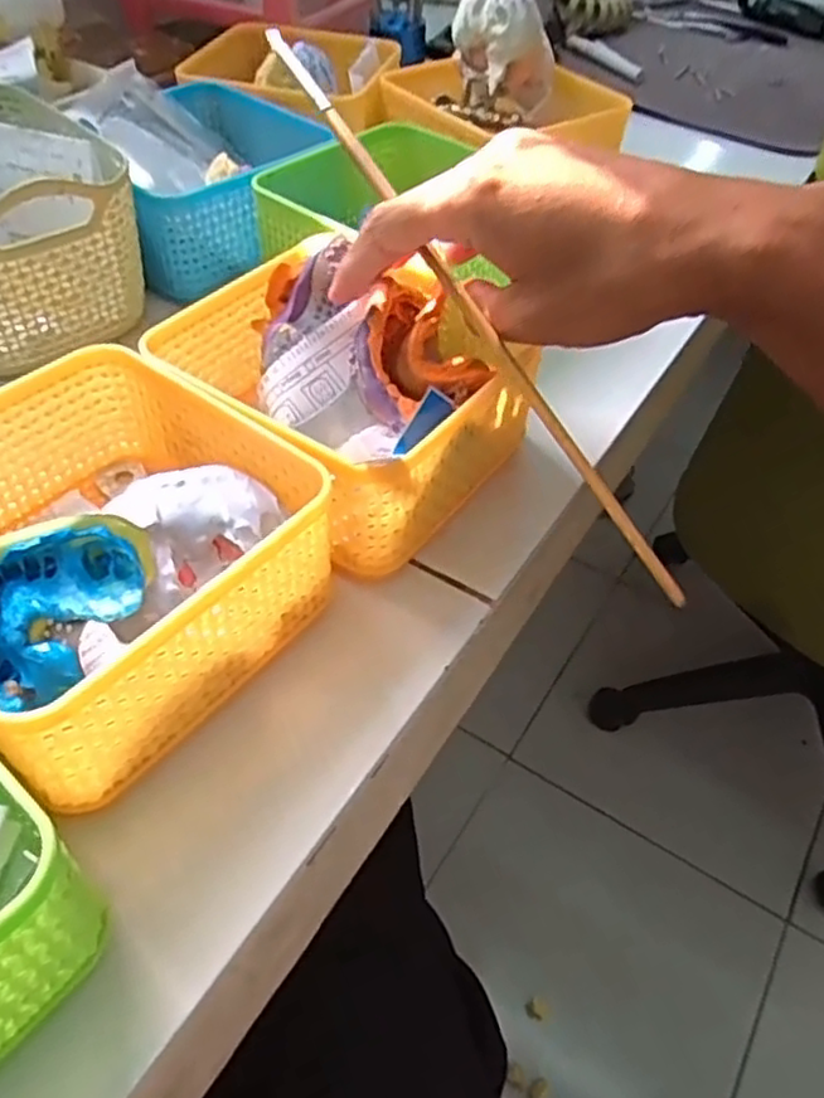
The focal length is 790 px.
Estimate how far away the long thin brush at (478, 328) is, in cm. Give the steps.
Opposite edges: (267, 29), (683, 605)
Actual size parallel to the image plane ≈ 27.3 cm
Apparent size = sqrt((683 - 267)^2 + (605 - 29)^2) = 711 px
Depth = focal length * actual size / apparent size = 790 * 27.3 / 711 = 30.3 cm
